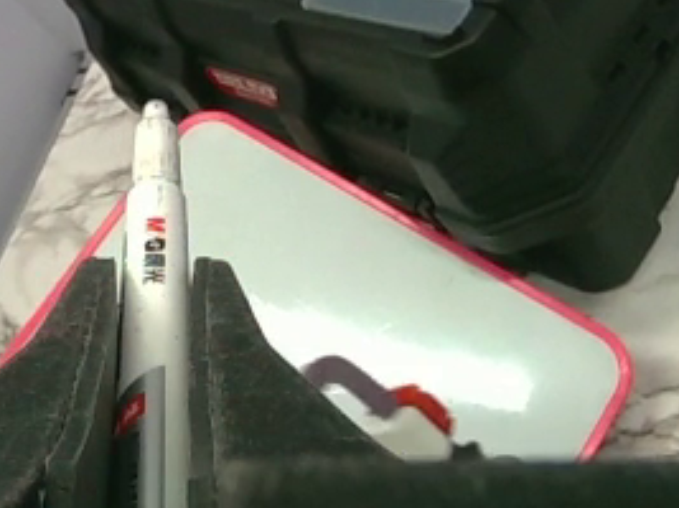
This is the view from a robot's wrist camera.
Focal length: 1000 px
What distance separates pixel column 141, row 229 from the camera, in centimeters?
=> Approximately 15.0 cm.
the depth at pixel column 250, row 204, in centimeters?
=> Estimated at 55.7 cm.
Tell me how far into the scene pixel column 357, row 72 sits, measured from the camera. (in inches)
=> It's about 19.6 in away.
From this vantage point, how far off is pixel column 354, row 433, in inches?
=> Roughly 3.5 in.
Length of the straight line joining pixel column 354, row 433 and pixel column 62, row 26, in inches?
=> roughly 39.6 in
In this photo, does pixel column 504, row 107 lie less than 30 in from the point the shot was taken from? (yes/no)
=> Yes.
